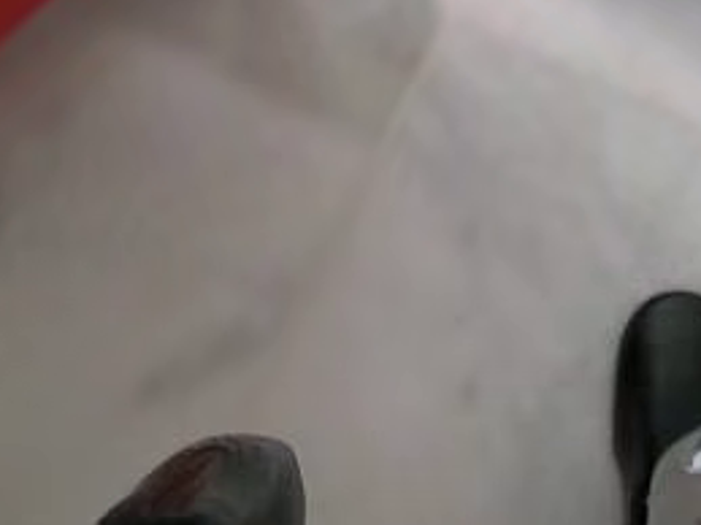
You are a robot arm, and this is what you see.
Q1. How far away from the viewer does the spot at pixel (217, 515) sit? No need to be exact.
A1. The camera depth at the spot at pixel (217, 515) is 78 mm.

Q2. Out of the spot at pixel (117, 128) and the spot at pixel (623, 391), which one is the farther away?
A2. In terms of distance to the camera, between the spot at pixel (117, 128) and the spot at pixel (623, 391) the larger belongs to the spot at pixel (117, 128).

Q3. Tell me the distance between the camera and the spot at pixel (588, 407). No need to be exact.
A3. The spot at pixel (588, 407) is at a depth of 635 mm.

Q4. how far away is the spot at pixel (594, 510) from the spot at pixel (623, 391)
No need to be exact.
A4. Taking depth into account, the spot at pixel (623, 391) and the spot at pixel (594, 510) are 72 mm apart.

Q5. From the camera, how far is the spot at pixel (399, 4)? No need to be exact.
A5. The z-distance from the camera to the spot at pixel (399, 4) is 689 mm.

